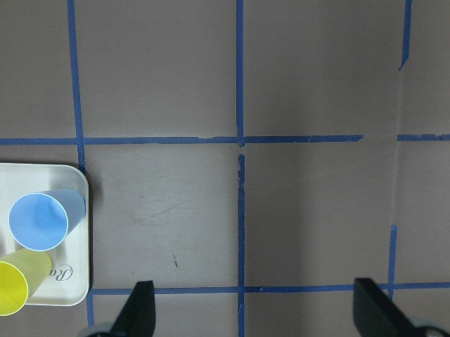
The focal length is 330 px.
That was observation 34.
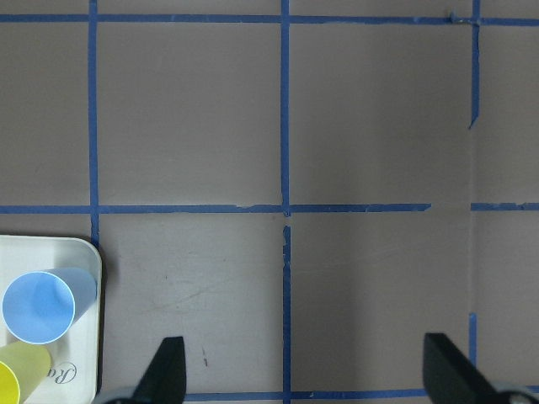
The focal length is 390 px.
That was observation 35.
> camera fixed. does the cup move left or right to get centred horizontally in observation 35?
Right.
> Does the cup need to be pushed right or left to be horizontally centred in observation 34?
Right.
